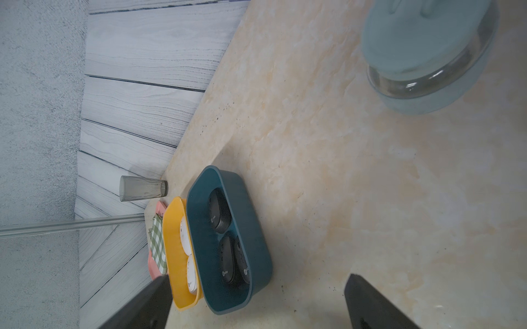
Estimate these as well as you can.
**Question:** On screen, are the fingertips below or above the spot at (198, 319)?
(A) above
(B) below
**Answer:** A

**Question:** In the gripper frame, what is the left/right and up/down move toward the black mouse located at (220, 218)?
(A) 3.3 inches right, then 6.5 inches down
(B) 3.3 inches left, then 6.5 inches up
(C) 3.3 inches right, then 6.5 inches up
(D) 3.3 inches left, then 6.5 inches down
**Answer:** D

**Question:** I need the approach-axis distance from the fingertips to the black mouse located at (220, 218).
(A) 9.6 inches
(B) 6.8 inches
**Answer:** A

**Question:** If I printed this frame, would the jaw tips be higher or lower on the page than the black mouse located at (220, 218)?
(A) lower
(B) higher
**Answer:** A

